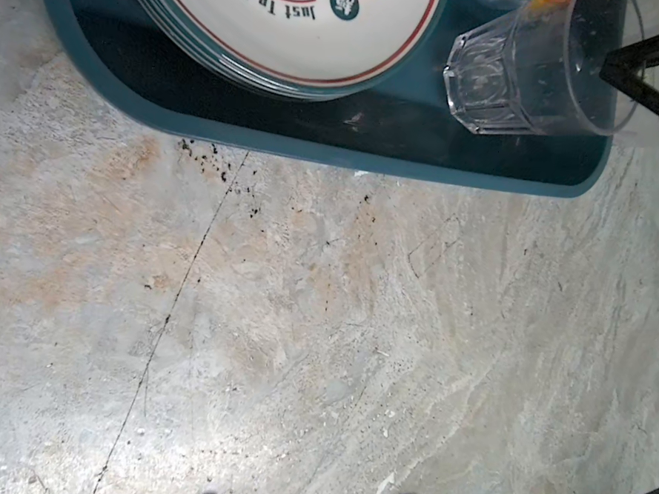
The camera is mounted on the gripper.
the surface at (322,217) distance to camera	30.8 centimeters
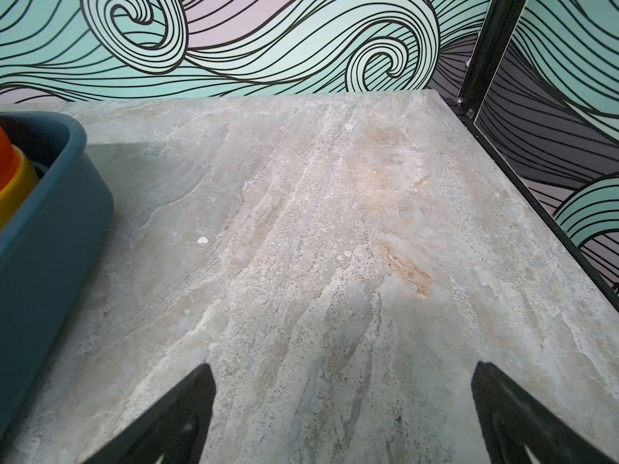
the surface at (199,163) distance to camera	30.0 centimeters
